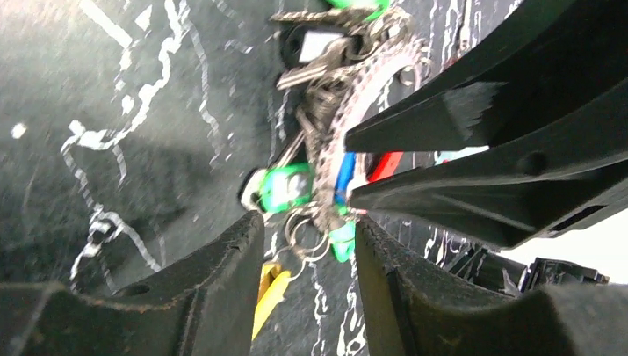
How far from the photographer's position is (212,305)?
0.245ft

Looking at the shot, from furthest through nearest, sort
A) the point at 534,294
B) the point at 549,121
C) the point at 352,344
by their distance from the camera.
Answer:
the point at 352,344 > the point at 549,121 > the point at 534,294

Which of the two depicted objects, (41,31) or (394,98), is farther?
(394,98)

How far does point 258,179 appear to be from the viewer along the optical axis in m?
0.180

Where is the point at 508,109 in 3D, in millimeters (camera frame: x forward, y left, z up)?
(173, -89, 31)

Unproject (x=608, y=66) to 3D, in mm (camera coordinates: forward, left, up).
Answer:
(130, -102, 39)

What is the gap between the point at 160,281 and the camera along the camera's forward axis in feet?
0.262

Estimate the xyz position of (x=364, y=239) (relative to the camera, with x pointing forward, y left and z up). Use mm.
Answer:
(119, -16, -19)

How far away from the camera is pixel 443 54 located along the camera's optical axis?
30.7 centimetres

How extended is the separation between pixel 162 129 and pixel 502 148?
0.411 feet

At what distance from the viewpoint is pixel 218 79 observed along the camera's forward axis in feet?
0.501

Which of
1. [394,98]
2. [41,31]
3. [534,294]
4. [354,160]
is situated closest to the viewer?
[534,294]

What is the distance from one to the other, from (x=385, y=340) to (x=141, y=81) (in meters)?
0.112

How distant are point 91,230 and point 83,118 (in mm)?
38

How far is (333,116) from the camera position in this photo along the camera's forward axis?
0.192m

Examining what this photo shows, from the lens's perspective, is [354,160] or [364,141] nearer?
[364,141]

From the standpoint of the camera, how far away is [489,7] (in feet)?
1.196

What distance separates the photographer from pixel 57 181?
0.117m

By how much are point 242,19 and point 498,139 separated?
134mm

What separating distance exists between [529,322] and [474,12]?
0.366m

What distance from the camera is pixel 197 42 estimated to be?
5.59 inches

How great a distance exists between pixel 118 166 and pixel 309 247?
0.125m

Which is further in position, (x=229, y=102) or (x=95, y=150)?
(x=229, y=102)
